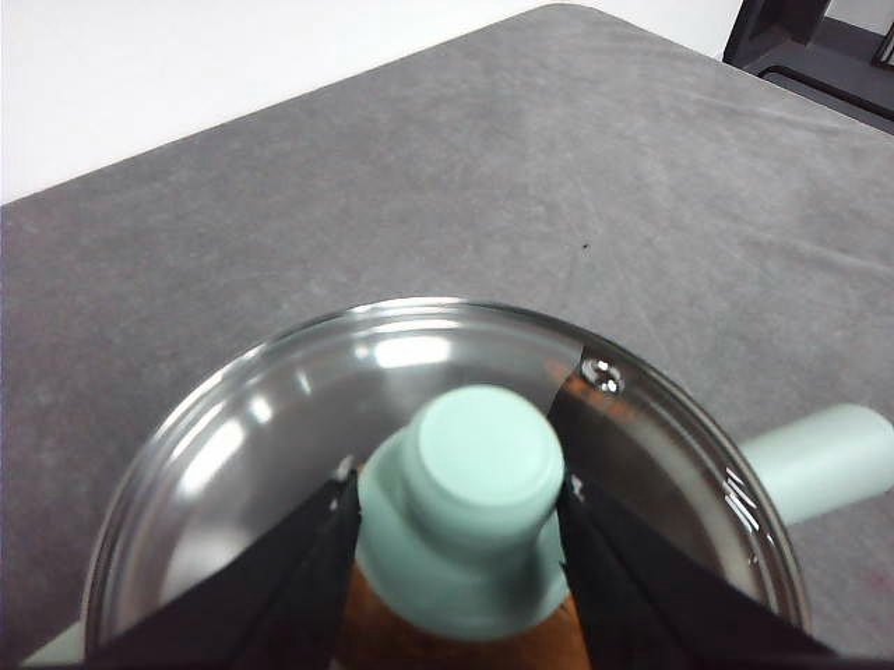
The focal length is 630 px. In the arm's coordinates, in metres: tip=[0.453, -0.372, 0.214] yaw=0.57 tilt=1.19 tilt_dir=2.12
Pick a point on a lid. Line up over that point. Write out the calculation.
Lid: at (317, 394)
Spot straight below the gripper: (462, 487)
Error right in the picture ≈ -0.041 m
Error up in the picture ≈ 0.058 m
Picture right, in the arm's axes = (cos(yaw), sin(yaw)) = (cos(0.57), sin(0.57)) = (0.842, 0.540)
Picture up, in the arm's axes = (-sin(yaw), cos(yaw)) = (-0.540, 0.842)
Move = error right · picture right + error up · picture up = -0.041 · (0.842, 0.540) + 0.058 · (-0.540, 0.842) = (-0.066, 0.027) m
Goal = tip + move = (0.453, -0.372) + (-0.066, 0.027) = (0.387, -0.345) m
Distance to move = √((-0.066)² + 0.027²) = 0.071 m
Lined up already (within 0.02 m)? 0.071 ≥ 0.02, so no
